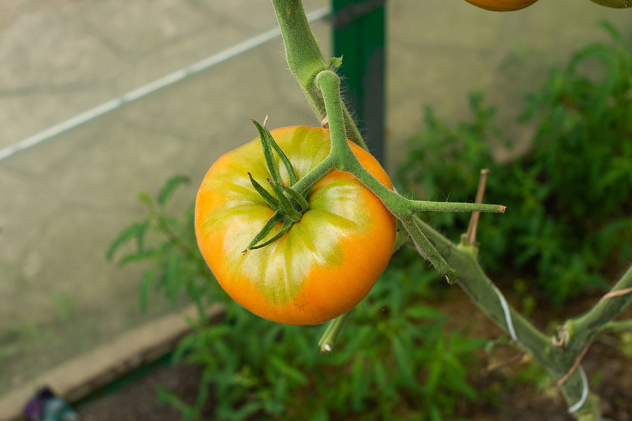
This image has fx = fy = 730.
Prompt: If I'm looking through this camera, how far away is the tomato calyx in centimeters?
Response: about 33.3 cm

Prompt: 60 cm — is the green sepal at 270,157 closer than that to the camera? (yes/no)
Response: yes

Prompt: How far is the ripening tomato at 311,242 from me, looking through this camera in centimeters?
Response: about 32.7 cm

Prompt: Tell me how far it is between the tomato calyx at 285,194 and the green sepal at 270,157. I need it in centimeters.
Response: about 2.4 cm

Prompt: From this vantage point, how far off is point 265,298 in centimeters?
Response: about 33.2 cm

